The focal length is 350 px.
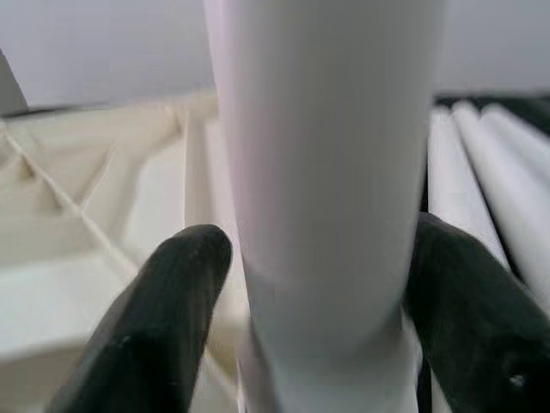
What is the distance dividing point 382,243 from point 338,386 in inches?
1.38

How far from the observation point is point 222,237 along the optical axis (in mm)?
93

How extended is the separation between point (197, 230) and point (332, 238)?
0.040 m

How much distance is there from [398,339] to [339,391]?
0.056 ft

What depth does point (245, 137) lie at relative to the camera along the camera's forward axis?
2.39 inches

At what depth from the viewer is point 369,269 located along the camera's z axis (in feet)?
0.212

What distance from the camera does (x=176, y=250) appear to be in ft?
0.245

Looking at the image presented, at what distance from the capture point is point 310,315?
6.9 centimetres

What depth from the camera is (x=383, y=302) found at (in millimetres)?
70

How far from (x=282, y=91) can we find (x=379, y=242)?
0.102ft

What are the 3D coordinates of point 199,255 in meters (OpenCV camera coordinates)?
(-0.017, 0.012, 0.077)

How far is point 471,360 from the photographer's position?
0.061m

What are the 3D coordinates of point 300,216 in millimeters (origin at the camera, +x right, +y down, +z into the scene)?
(4, 2, 61)

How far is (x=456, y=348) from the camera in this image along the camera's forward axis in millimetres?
63

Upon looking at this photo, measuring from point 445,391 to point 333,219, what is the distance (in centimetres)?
4.1

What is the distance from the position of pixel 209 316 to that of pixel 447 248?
5.3 cm

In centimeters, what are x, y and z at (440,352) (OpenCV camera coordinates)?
(3.2, 2.9, 6.7)

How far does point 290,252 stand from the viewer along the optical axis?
6.4cm
